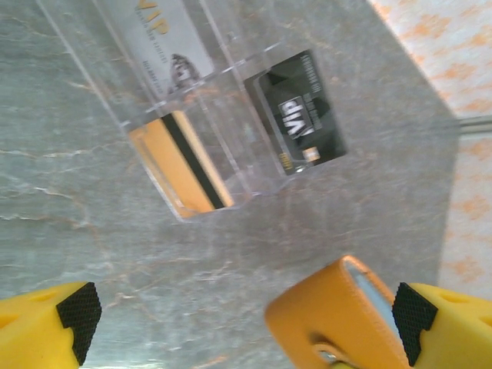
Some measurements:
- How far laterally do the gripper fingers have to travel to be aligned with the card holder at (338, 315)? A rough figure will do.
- Right 6 cm.
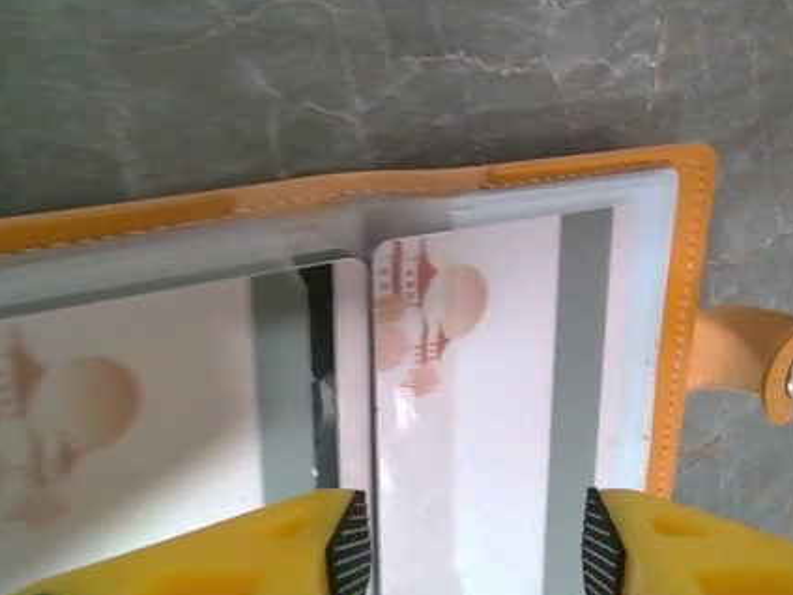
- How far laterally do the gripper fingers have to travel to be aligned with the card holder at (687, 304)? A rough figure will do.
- Right 5 cm.
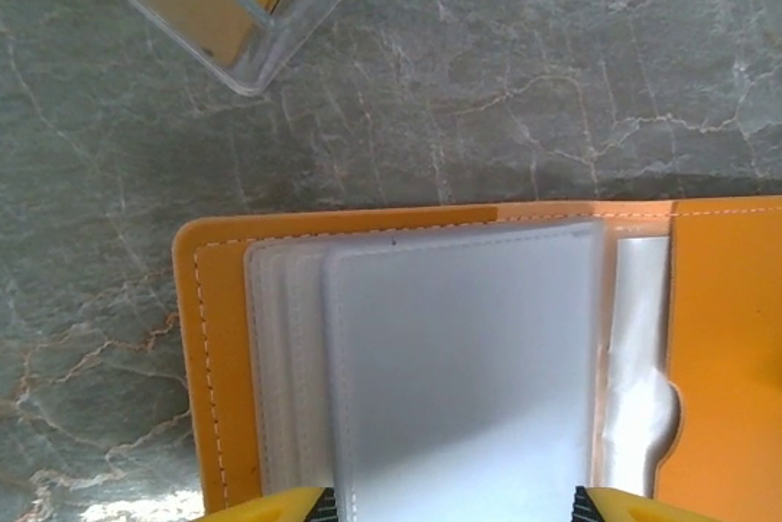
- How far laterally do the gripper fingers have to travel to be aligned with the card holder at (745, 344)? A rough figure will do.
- Right 7 cm.
